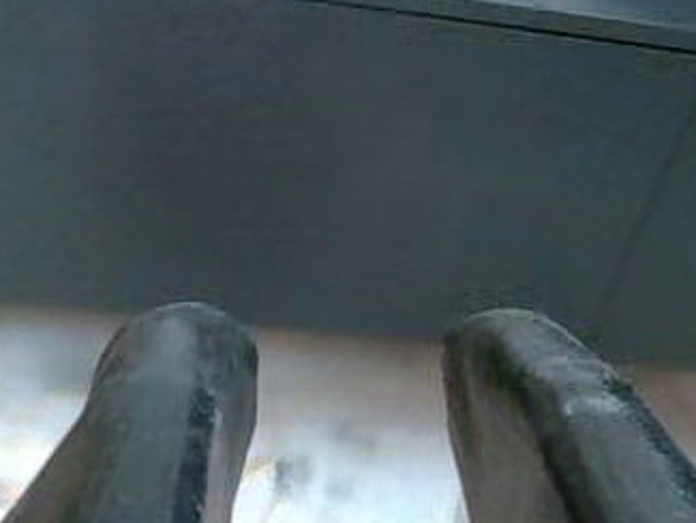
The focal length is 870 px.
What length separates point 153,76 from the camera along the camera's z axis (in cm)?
69.7

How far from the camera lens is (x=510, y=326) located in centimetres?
9.0

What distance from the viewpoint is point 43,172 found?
737mm

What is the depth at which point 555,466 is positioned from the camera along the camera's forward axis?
0.066 metres

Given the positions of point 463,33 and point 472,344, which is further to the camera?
point 463,33

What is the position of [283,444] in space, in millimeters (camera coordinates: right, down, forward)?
(-81, 222, 1031)

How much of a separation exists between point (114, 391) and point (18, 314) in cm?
114.5

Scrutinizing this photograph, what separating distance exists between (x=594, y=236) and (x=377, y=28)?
286 mm

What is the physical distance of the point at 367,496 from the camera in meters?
0.988

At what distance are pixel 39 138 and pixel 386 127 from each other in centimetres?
29.3

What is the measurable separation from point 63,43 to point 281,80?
17.4cm

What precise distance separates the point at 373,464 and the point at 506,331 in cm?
96.8

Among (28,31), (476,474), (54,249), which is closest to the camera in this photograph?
(476,474)

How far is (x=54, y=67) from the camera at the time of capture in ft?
2.252

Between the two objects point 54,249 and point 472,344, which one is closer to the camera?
point 472,344

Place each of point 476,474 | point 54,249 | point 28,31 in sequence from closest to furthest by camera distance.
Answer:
point 476,474
point 28,31
point 54,249

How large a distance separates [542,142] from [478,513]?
69.4 centimetres

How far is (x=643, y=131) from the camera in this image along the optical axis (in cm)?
75.7

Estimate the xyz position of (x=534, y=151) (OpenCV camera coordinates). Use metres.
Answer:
(0.157, -0.094, 0.760)

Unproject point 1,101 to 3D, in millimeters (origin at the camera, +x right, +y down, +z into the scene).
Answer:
(-286, -131, 698)

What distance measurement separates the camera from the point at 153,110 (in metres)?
0.713

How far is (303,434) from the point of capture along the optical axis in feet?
3.450
